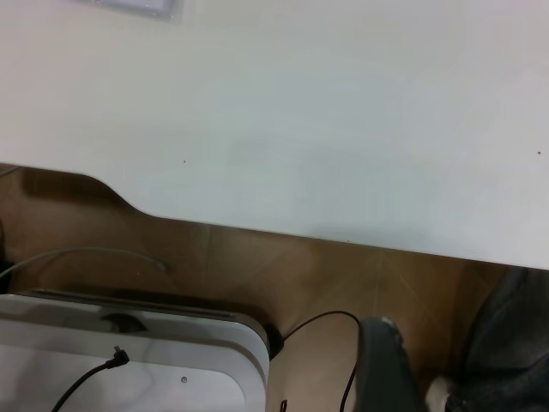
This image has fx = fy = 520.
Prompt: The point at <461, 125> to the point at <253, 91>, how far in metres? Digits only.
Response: 0.166

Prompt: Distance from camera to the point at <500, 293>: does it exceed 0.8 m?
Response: Yes

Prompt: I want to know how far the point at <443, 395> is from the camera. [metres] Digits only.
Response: 1.184

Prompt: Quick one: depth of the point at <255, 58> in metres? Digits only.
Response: 0.413

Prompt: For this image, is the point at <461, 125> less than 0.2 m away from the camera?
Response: No

